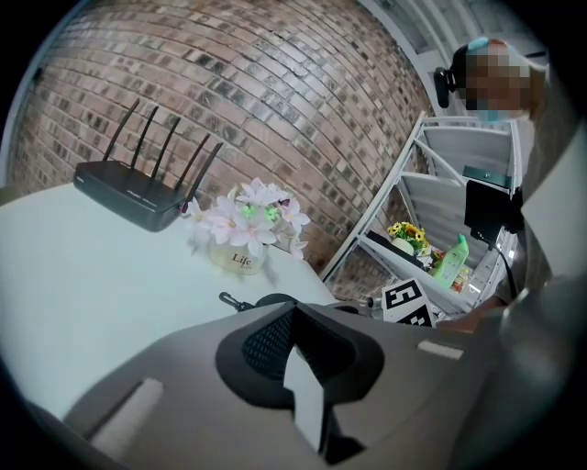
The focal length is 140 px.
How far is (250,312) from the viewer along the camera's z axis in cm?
8.5

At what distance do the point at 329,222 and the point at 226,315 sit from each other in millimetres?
563

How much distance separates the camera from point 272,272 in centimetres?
37.9

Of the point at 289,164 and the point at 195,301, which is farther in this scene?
the point at 289,164

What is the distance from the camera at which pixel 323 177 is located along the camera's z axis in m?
0.539

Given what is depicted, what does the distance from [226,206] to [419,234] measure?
715mm

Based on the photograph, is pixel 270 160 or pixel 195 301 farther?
pixel 270 160

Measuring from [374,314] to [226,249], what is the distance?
0.918ft

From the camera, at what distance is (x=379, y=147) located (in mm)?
569

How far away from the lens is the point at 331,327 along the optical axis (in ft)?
0.220

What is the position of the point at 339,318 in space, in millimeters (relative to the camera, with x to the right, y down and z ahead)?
(30, 54, 77)

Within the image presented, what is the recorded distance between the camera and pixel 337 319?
7.4cm

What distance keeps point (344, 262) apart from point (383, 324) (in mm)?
779

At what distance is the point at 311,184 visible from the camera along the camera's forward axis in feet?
1.748

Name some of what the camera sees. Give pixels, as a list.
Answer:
- black router [128,188]

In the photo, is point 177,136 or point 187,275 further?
point 177,136

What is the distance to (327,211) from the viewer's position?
60.9cm

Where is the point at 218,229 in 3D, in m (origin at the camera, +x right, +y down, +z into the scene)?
(-0.112, -0.005, 0.196)
